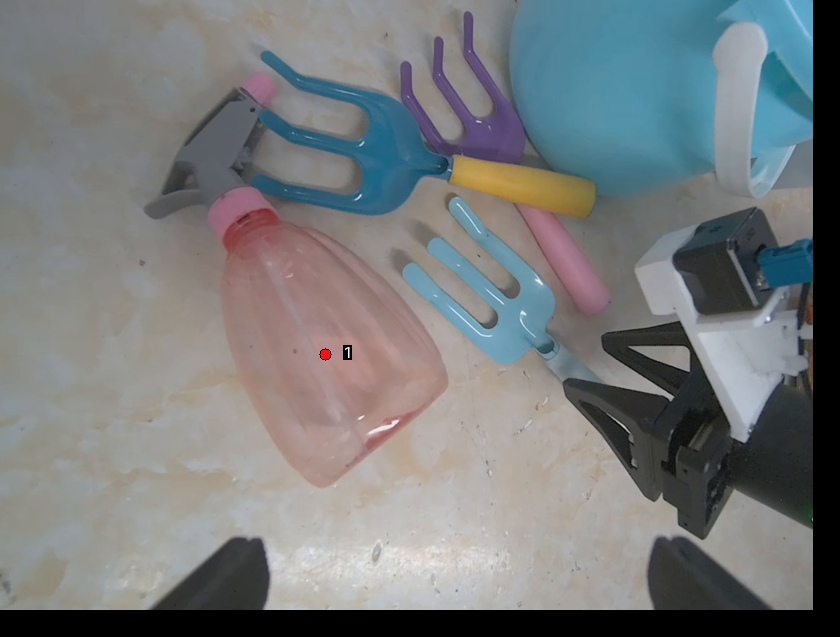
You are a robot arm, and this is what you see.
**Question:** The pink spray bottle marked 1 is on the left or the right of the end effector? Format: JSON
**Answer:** {"value": "left"}

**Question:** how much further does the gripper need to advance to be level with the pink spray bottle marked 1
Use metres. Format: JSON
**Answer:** {"value_m": 0.085}

